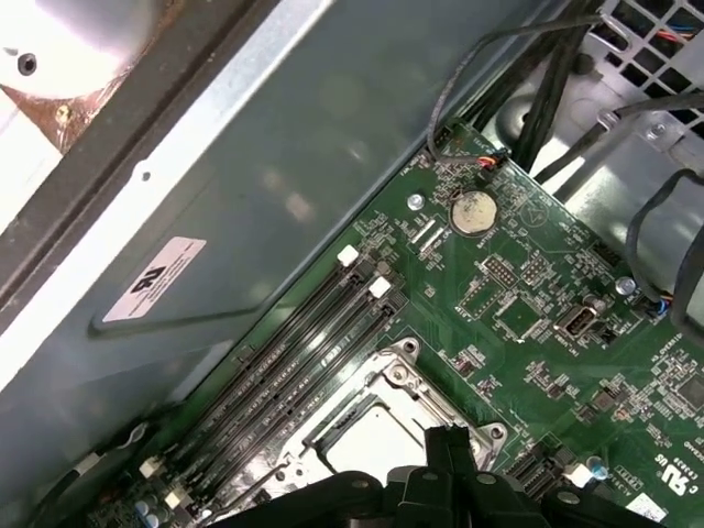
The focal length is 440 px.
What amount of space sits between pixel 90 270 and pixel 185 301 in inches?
2.68

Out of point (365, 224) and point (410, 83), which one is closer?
point (410, 83)

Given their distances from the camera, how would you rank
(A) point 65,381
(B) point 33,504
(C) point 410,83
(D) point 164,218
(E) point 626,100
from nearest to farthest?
(D) point 164,218 → (A) point 65,381 → (C) point 410,83 → (B) point 33,504 → (E) point 626,100

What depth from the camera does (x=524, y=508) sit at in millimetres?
92

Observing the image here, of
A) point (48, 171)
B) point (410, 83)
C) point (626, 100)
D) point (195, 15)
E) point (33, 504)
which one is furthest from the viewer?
point (48, 171)

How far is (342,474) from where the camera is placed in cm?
10.7

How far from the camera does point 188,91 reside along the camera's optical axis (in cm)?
6.9

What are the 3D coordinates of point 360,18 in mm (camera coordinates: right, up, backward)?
(2, 56, -95)

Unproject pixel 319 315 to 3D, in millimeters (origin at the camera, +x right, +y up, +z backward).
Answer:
(-15, -21, -215)

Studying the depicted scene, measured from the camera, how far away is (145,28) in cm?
24.0

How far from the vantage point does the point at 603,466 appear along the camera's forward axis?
18.6 centimetres

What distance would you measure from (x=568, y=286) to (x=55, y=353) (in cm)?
19.4

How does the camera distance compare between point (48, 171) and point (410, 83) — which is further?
point (48, 171)

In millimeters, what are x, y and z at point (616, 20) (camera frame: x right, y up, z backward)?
(109, 103, -175)

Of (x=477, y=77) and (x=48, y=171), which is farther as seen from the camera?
(x=48, y=171)

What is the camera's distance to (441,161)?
7.63 inches

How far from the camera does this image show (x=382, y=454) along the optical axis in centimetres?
20.4

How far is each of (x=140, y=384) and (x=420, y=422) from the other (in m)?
0.12

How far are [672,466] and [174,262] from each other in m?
0.22

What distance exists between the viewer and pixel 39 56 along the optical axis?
0.24 metres

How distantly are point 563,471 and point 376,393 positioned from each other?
86 mm

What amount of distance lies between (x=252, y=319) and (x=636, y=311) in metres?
0.18

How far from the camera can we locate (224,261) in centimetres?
14.0
